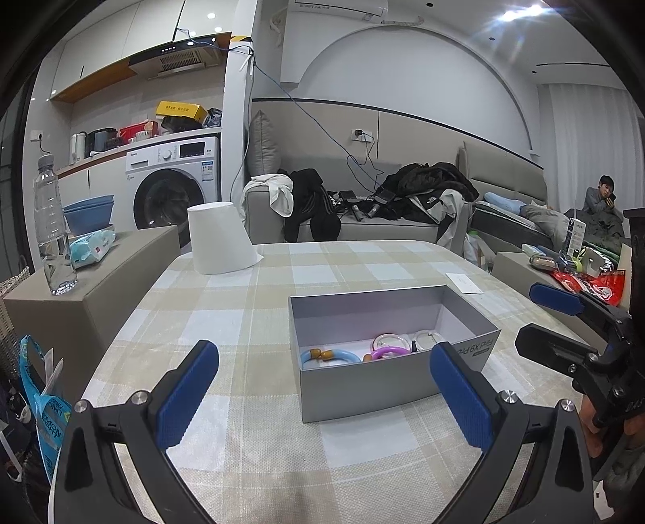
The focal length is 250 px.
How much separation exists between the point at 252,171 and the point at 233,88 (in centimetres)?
53.6

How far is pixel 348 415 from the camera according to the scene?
0.176 metres

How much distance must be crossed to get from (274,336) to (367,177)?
1704mm

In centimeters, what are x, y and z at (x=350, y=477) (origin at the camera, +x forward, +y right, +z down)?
(12.7, 1.9, 13.8)

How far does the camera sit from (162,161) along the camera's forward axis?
1.052 metres

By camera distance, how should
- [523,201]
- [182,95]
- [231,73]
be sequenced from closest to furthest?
[231,73] → [182,95] → [523,201]

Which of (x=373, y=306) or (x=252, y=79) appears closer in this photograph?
(x=373, y=306)

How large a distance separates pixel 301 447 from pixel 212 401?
0.087 m

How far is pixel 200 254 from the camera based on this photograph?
0.405 meters

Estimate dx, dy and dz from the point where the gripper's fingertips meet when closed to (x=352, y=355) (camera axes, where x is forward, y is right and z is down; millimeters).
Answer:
(101, 29, 43)

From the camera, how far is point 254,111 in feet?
3.978

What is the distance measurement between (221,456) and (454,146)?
8.436 ft

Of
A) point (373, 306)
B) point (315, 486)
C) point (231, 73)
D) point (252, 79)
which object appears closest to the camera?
point (315, 486)

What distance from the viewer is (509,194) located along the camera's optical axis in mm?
2042

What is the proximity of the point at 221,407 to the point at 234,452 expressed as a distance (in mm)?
46

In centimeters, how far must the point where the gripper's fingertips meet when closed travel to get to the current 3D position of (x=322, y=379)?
3.7

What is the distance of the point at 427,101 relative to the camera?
168.4cm

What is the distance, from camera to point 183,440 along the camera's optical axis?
0.138 m

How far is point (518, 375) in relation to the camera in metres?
0.199

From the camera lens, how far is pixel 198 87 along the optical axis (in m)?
1.336

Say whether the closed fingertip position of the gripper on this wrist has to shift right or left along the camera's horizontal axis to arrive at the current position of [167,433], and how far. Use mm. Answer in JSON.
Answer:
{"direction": "left", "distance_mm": 48}

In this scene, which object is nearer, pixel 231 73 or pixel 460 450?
pixel 460 450

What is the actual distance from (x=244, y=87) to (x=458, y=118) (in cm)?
196.6

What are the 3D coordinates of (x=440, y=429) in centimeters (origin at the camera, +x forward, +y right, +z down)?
(15.9, 9.7, 12.7)

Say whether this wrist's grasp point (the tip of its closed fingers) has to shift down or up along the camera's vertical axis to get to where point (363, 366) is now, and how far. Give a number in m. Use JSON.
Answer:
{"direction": "down", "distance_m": 0.023}

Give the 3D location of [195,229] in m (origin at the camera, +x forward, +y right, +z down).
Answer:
(0.386, -0.219, -0.079)
